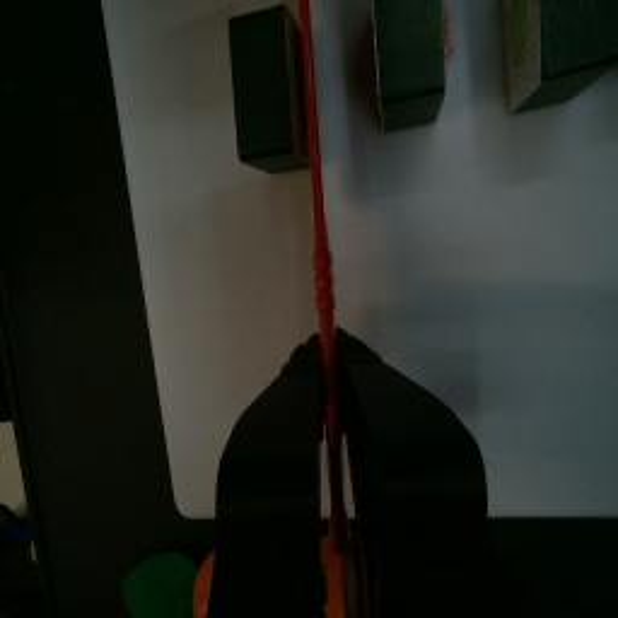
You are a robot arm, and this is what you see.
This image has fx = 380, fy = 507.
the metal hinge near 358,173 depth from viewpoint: not visible
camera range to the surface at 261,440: 3 inches
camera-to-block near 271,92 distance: 5 inches
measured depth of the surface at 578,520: 6 inches
